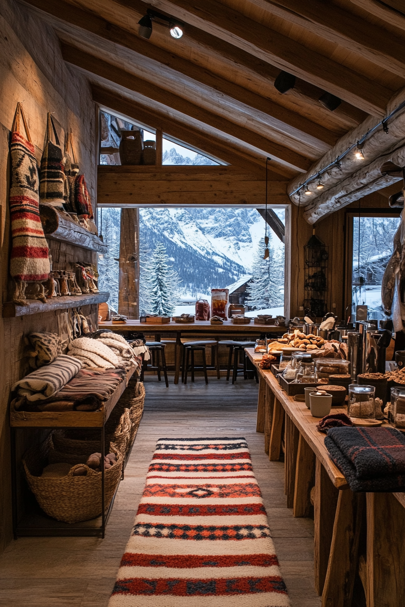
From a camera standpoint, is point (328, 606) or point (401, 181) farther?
point (401, 181)

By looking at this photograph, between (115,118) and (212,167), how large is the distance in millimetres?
1764

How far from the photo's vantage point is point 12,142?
295cm

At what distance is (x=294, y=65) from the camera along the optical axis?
3598mm

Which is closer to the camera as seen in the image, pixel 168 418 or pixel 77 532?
pixel 77 532

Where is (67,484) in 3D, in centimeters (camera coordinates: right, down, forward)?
(-78, 105, 282)

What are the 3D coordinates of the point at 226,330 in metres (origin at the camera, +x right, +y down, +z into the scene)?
(0.35, 0.39, 7.13)

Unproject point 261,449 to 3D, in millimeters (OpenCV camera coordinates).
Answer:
(523, 1298, 4332)

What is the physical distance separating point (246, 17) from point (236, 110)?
73.1 inches

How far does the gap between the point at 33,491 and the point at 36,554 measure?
1.20 ft

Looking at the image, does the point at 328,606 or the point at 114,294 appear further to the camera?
the point at 114,294

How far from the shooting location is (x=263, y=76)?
4188mm

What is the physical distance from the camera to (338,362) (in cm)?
279

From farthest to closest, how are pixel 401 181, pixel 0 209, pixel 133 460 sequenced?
pixel 401 181 → pixel 133 460 → pixel 0 209

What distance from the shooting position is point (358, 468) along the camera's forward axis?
1.48 meters

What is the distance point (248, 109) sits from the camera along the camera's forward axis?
4941mm

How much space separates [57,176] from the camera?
3551mm

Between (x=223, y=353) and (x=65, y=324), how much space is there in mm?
4175

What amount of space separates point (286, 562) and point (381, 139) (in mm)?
3060

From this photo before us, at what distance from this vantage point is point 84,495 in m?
2.86

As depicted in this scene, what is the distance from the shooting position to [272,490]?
3465mm

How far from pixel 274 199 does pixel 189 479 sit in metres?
4.76

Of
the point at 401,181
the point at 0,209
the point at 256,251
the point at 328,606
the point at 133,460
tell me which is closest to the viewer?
the point at 328,606
